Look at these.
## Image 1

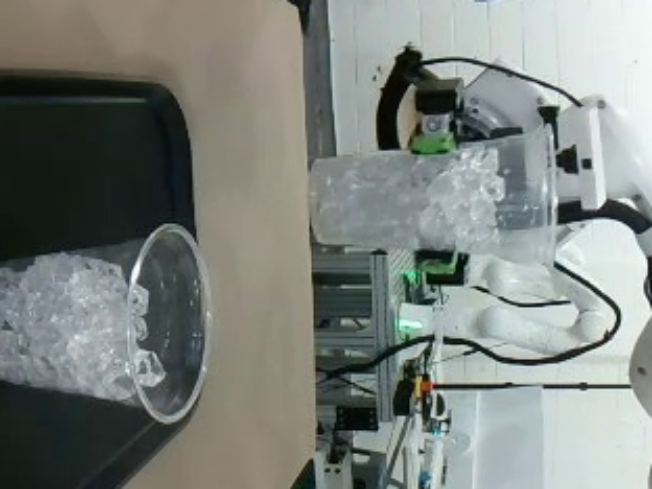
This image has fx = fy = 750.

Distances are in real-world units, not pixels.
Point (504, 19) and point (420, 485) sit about 2.387 metres from each other.
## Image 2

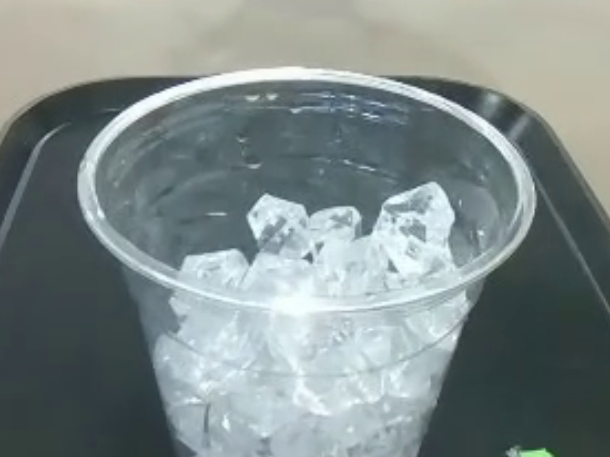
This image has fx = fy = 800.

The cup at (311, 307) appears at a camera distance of 0.134 metres.
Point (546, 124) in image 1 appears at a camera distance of 0.564 metres.
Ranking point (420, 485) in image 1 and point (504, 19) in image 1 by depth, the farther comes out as point (504, 19) in image 1.
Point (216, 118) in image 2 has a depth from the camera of 0.186 metres.
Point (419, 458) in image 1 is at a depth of 2.446 metres.
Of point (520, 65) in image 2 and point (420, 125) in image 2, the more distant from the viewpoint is point (520, 65) in image 2.
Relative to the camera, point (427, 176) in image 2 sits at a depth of 0.187 metres.
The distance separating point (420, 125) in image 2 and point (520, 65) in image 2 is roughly 0.309 metres.
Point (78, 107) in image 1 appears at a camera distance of 0.449 metres.
